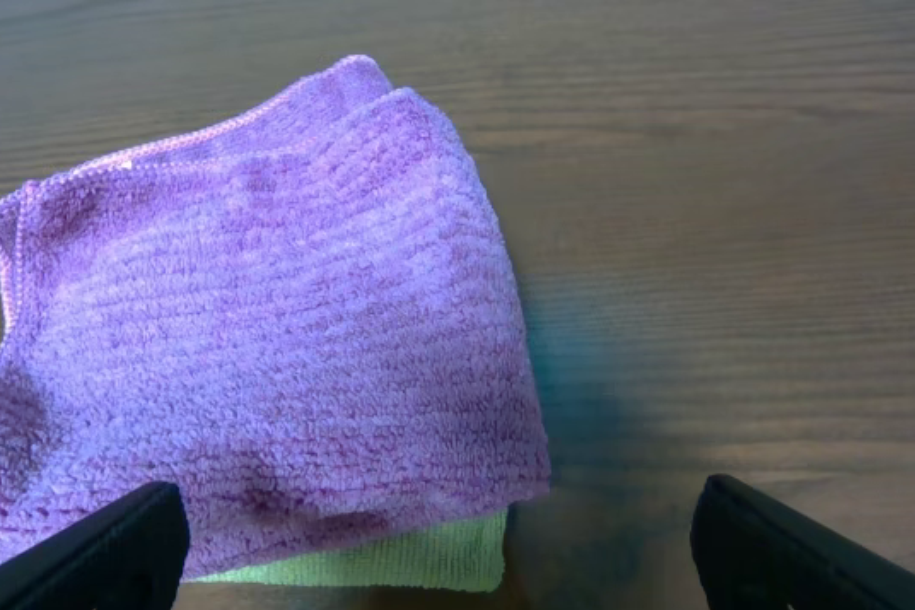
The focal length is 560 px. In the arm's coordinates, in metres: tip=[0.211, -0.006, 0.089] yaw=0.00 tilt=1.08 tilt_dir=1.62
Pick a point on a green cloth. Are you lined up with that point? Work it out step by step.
Green cloth: at (446, 556)
Going straight down, the gripper lands at: (446, 582)
Offset right in the picture ≈ 0.000 m
Offset up in the picture ≈ 0.006 m
Picture right, in the arm's axes = (cos(yaw), sin(yaw)) = (cos(0.00), sin(0.00)) = (1.000, 0.000)
Picture up, in the arm's axes = (-sin(yaw), cos(yaw)) = (0.000, 1.000)
Move = offset right × picture right + offset up × picture up = 0.000 × (1.000, 0.000) + 0.006 × (0.000, 1.000) = (0.000, 0.006) m
New position = tip + move = (0.211, -0.006) + (0.000, 0.006) = (0.211, 0.000) m
Distance to move = √(0.000² + 0.006²) = 0.006 m
Lined up (within 0.02 m)? 0.006 < 0.02, so yes
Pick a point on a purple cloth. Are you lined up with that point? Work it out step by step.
Purple cloth: at (263, 352)
Going straight down, the gripper lands at: (446, 582)
Offset right in the picture ≈ -0.051 m
Offset up in the picture ≈ 0.055 m
Picture right, in the arm's axes = (cos(yaw), sin(yaw)) = (cos(0.00), sin(0.00)) = (1.000, 0.000)
Picture up, in the arm's axes = (-sin(yaw), cos(yaw)) = (0.000, 1.000)
Move = offset right × picture right + offset up × picture up = -0.051 × (1.000, 0.000) + 0.055 × (0.000, 1.000) = (-0.051, 0.055) m
New position = tip + move = (0.211, -0.006) + (-0.051, 0.055) = (0.160, 0.049) m
Distance to move = √((-0.051)² + 0.055²) = 0.075 m
Lined up (within 0.02 m)? 0.075 ≥ 0.02, so no
